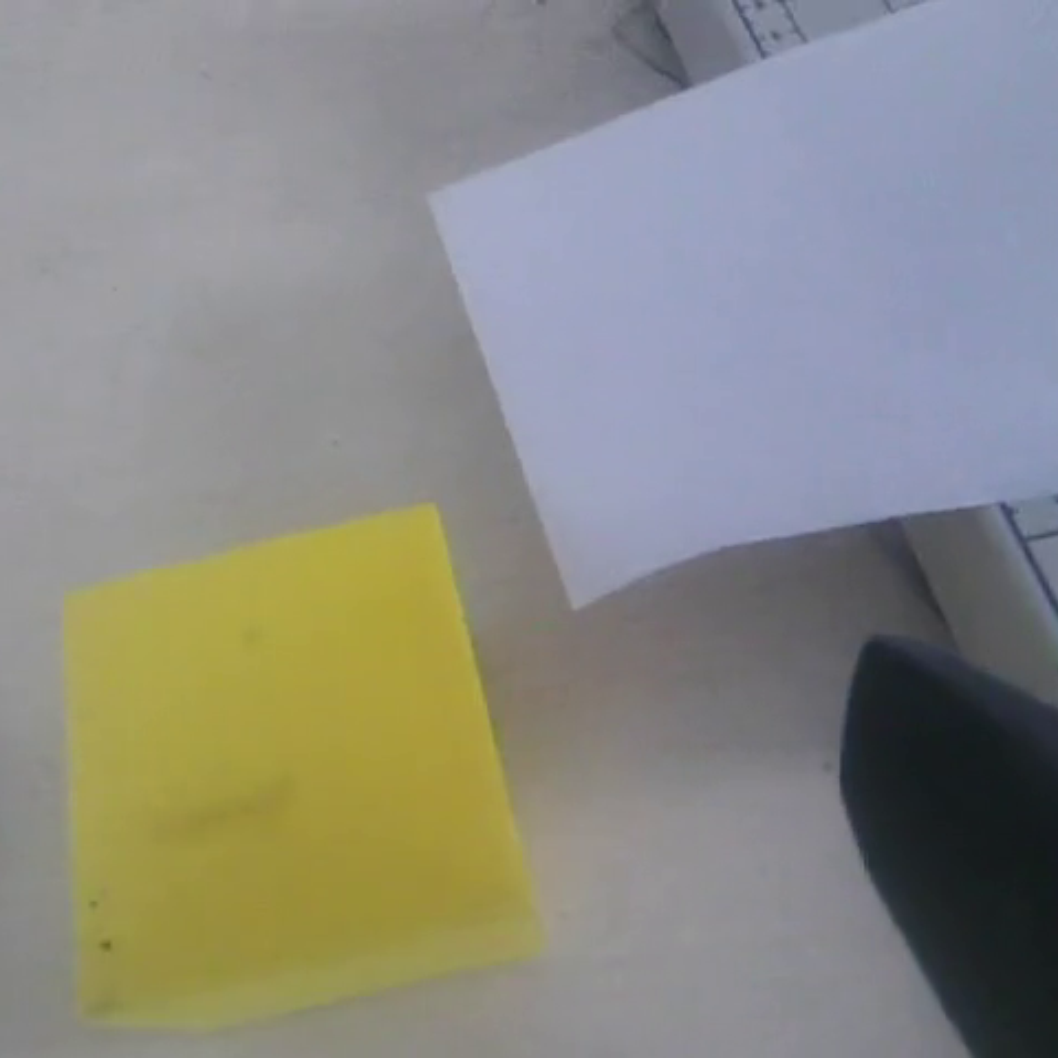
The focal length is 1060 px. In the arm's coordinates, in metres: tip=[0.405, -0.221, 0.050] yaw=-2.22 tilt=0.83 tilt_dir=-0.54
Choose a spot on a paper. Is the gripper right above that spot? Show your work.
Paper: pixel (810, 296)
Where the gripper would land: (410, 764)
Gap right in the image ~ 0.071 m
Gap up in the image ~ 0.093 m
Image right, in the arm's axes = (cos(yaw), sin(yaw)) = (cos(-2.22), sin(-2.22)) = (-0.605, -0.797)
Image up, in the arm's axes = (-sin(yaw), cos(yaw)) = (0.797, -0.605)
Move = gap right * image right + gap up * image up = 0.071 * (-0.605, -0.797) + 0.093 * (0.797, -0.605) = (0.031, -0.113) m
Goal = tip + move = (0.405, -0.221) + (0.031, -0.113) = (0.436, -0.334) m
Length of the move = sqrt(0.031**2 + (-0.113)**2) = 0.117 m
Lined up (within 0.02 m)? 0.117 >= 0.02, so no
